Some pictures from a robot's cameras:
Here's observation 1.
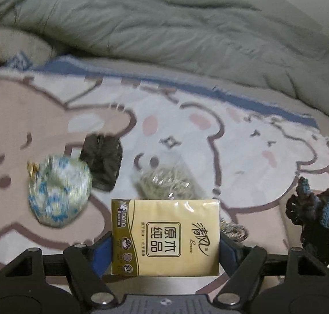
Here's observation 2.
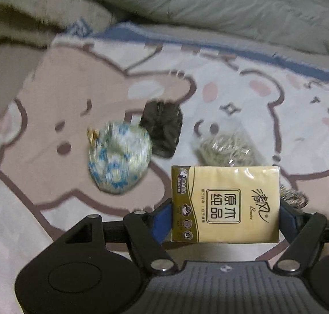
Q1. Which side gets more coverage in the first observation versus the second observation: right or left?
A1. right

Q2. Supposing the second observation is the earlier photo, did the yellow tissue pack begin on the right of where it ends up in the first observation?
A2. yes

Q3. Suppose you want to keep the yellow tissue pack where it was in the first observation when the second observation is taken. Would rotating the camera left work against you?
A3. yes

